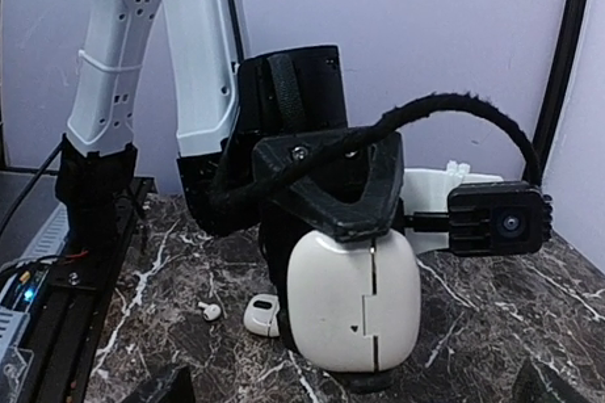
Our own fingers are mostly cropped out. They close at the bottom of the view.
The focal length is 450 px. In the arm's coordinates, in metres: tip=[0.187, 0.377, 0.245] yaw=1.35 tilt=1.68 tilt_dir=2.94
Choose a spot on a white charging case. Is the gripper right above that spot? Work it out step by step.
White charging case: pixel (353, 301)
Where the gripper would land: below the picture
Error right in the picture ≈ 0.001 m
Error up in the picture ≈ 0.045 m
Picture right, in the arm's axes = (cos(yaw), sin(yaw)) = (cos(1.35), sin(1.35)) = (0.219, 0.976)
Picture up, in the arm's axes = (-sin(yaw), cos(yaw)) = (-0.976, 0.219)
Move = error right × picture right + error up × picture up = 0.001 × (0.219, 0.976) + 0.045 × (-0.976, 0.219) = (-0.044, 0.011) m
Goal = tip + move = (0.187, 0.377) + (-0.044, 0.011) = (0.143, 0.388) m
Distance to move = √((-0.044)² + 0.011²) = 0.045 m
Lined up (within 0.02 m)? 0.045 ≥ 0.02, so no
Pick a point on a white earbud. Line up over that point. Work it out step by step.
White earbud: pixel (209, 310)
Where the gripper would land: below the picture
Error right in the picture ≈ -0.110 m
Error up in the picture ≈ 0.282 m
Picture right, in the arm's axes = (cos(yaw), sin(yaw)) = (cos(1.35), sin(1.35)) = (0.219, 0.976)
Picture up, in the arm's axes = (-sin(yaw), cos(yaw)) = (-0.976, 0.219)
Move = error right × picture right + error up × picture up = -0.110 × (0.219, 0.976) + 0.282 × (-0.976, 0.219) = (-0.299, -0.046) m
Goal = tip + move = (0.187, 0.377) + (-0.299, -0.046) = (-0.112, 0.331) m
Distance to move = √((-0.299)² + (-0.046)²) = 0.303 m
Lined up before moving (within 0.02 m)? 0.303 ≥ 0.02, so no
